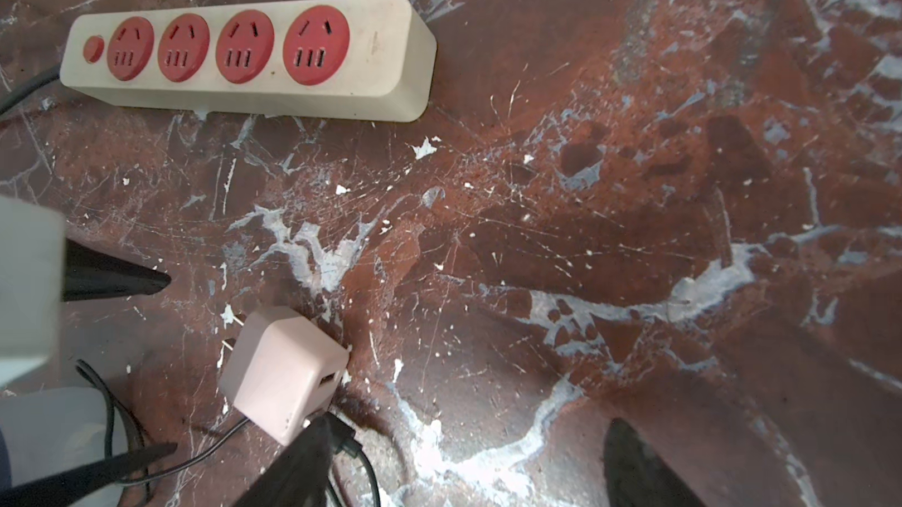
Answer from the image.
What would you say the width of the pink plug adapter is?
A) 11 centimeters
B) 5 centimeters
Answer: B
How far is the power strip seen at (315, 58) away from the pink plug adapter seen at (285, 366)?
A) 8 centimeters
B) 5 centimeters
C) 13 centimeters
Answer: C
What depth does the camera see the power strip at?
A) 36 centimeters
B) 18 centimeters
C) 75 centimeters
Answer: B
